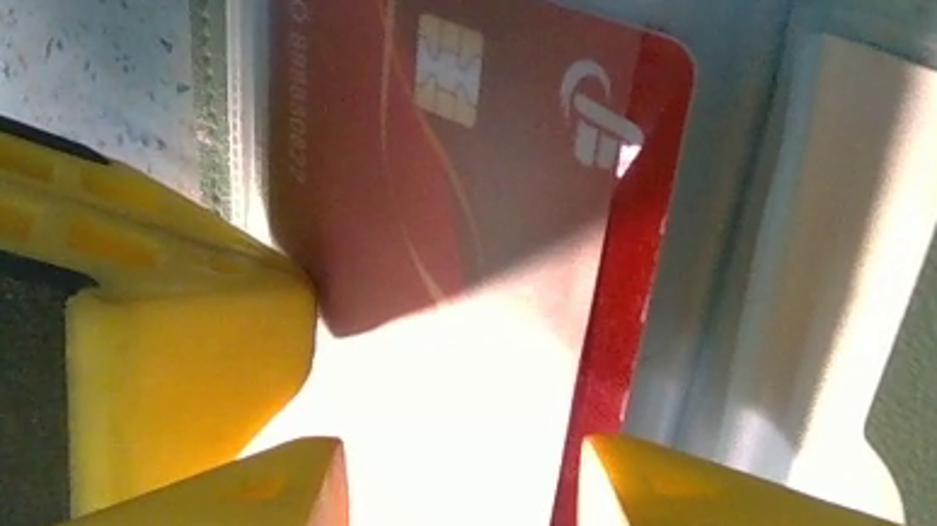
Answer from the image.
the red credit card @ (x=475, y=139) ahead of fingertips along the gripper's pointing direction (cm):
2
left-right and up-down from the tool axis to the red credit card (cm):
right: 0; up: 3
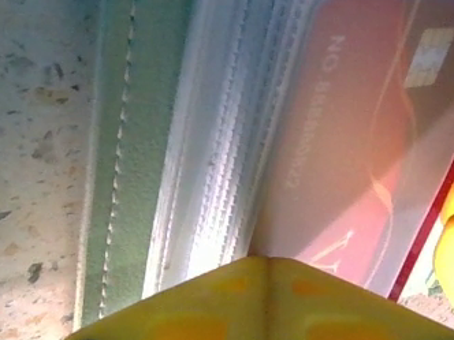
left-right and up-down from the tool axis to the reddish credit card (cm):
right: 2; up: 3
